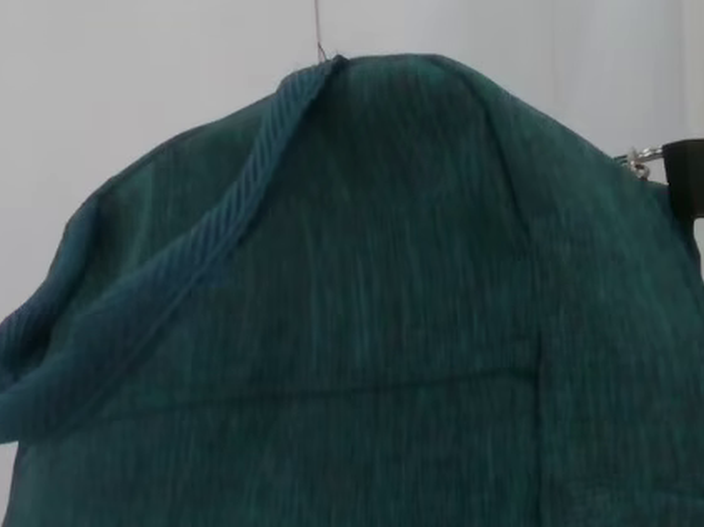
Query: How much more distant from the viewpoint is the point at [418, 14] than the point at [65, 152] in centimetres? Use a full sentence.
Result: The range offset of the point at [418, 14] beyond the point at [65, 152] is 25.3 centimeters.
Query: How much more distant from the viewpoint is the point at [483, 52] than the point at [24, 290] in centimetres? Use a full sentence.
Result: The range offset of the point at [483, 52] beyond the point at [24, 290] is 34.5 centimeters.
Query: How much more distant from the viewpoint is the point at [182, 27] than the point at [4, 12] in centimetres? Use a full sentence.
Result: The range offset of the point at [182, 27] beyond the point at [4, 12] is 9.1 centimeters.
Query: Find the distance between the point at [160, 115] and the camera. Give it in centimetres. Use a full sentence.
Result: The point at [160, 115] lies at roughly 53.6 centimeters from the camera.
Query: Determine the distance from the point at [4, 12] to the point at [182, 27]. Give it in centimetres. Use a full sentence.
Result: The point at [182, 27] lies at a distance from the point at [4, 12] of about 11.3 centimeters.
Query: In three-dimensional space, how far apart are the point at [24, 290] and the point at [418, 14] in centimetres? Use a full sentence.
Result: The distance separating the point at [24, 290] and the point at [418, 14] is roughly 38.8 centimeters.
